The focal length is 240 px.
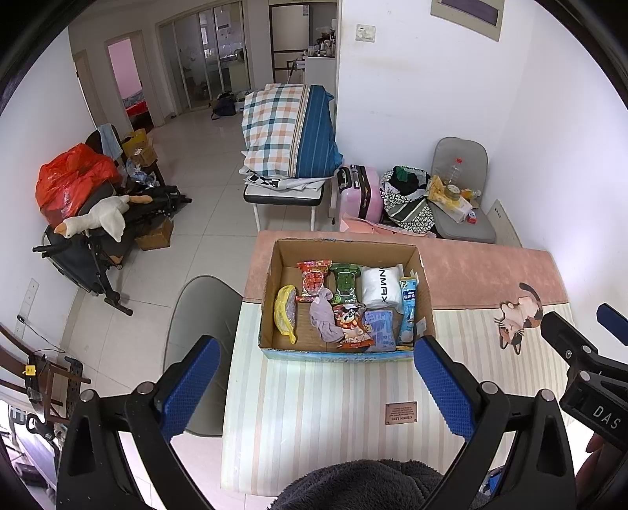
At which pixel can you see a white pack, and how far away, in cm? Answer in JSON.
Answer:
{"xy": [379, 288], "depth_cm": 52.2}

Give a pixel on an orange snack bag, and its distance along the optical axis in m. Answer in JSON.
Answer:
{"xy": [351, 325], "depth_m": 0.496}

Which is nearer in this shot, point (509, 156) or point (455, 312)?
point (455, 312)

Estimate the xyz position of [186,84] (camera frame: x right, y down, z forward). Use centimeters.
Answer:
(-234.8, -331.1, 295.2)

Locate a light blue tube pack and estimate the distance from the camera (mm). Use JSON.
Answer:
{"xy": [407, 314], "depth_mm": 508}

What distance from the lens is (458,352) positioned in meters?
0.497

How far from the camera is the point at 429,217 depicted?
1.195 m

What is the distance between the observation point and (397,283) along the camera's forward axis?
1.750ft

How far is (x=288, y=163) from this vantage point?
3.807ft

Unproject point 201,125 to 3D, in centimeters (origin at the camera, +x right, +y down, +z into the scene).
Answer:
(-168.4, -207.9, 282.6)

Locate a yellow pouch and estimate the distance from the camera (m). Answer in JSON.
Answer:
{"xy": [286, 311], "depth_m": 0.510}

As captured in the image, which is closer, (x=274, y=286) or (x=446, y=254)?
(x=274, y=286)

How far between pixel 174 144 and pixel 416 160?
3.033 m

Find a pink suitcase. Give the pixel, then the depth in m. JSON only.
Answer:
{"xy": [359, 192], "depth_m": 1.163}

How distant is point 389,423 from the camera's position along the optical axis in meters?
0.417

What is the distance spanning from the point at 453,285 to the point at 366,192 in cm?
71.6

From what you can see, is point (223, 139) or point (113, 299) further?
point (223, 139)

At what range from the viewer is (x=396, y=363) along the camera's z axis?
492 millimetres

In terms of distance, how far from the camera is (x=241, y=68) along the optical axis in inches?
110.22

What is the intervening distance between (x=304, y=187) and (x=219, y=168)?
1.396 metres

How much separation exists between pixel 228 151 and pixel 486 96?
2432mm

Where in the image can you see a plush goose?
(98,219)

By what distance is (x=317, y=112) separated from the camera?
110.5 centimetres
